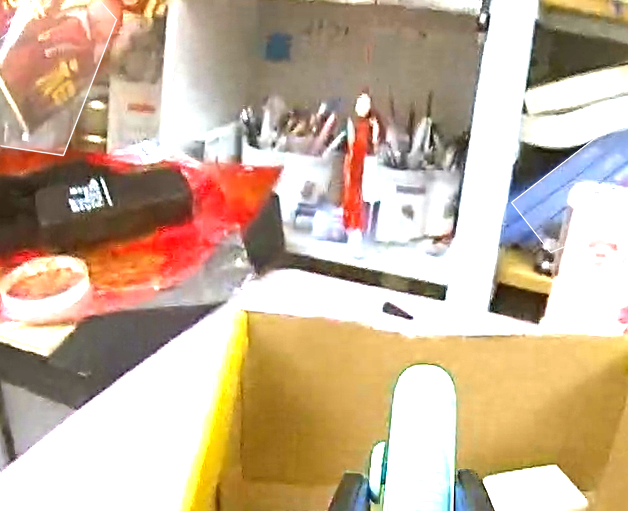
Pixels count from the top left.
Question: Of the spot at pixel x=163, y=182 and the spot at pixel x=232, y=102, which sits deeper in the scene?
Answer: the spot at pixel x=232, y=102

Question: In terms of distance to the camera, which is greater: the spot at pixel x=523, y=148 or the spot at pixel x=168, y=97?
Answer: the spot at pixel x=168, y=97

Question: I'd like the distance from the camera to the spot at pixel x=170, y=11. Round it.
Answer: 77 centimeters

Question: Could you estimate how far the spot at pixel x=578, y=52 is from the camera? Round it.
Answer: 65 centimeters

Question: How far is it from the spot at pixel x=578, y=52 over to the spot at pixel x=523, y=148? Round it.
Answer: 12 centimeters

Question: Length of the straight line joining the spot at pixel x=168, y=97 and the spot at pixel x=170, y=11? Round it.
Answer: 11 centimeters

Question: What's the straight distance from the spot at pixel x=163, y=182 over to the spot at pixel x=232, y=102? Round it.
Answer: 29 centimeters

